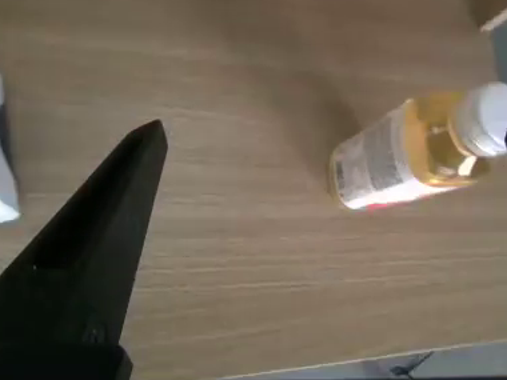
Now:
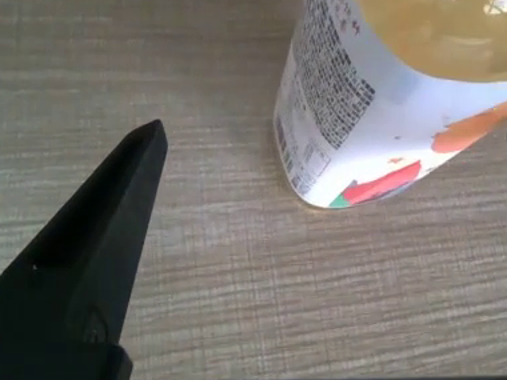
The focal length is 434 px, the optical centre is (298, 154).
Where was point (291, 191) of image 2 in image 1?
[334, 189]
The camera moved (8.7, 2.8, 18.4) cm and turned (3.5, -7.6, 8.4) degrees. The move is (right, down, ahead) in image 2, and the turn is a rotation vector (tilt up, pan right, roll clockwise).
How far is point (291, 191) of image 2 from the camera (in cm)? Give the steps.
In image 1: (334, 189)
Lens distortion: small
Without the rotation = (334, 189) rotated by (-3.5, 7.6, -8.4) degrees = (400, 207)
Shift in x = 400 - 291 = 109 px
Pixels from centre = 400 - 298 = 102 px
Depth = (focal length * move right - pixels from centre * move ahead) / shift = (434 * 8.7 - 102 * 18.4) / 109 = (3775.8 - 1876.8) / 109 = 1899 / 109 = 17.4 cm
